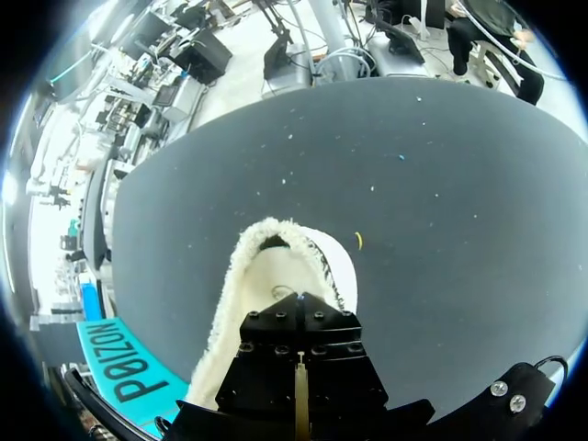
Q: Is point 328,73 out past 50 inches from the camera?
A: No
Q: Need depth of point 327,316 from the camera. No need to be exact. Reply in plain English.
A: Looks like 3 inches.
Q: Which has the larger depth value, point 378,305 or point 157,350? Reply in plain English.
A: My answer is point 157,350.
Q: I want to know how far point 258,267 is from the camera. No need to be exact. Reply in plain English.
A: It's about 5 inches away.
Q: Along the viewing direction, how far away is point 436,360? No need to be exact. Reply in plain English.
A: 4 inches or so.
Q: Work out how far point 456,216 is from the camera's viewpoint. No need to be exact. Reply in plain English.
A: I'd estimate 4 inches.
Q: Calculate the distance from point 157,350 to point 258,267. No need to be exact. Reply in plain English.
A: Around 12 inches, point to point.
